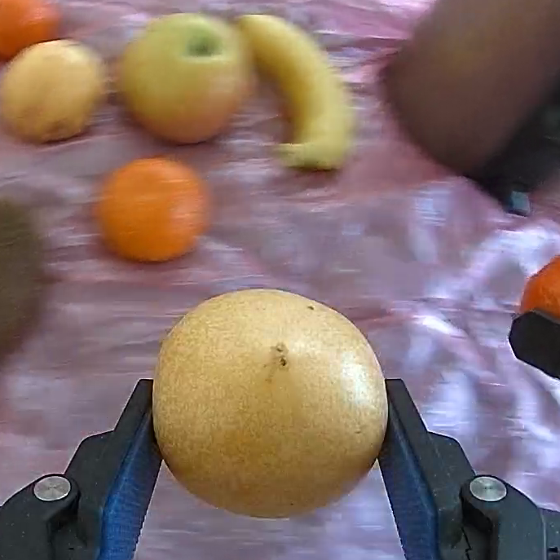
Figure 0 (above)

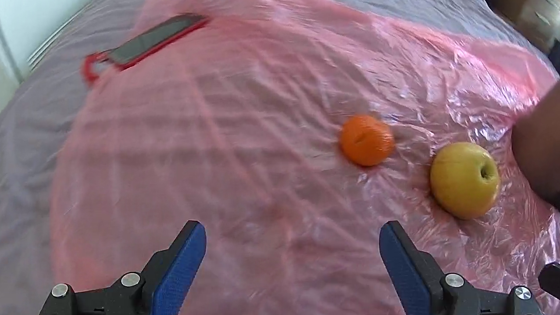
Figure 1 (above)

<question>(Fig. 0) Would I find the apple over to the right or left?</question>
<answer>left</answer>
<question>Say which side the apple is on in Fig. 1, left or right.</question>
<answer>right</answer>
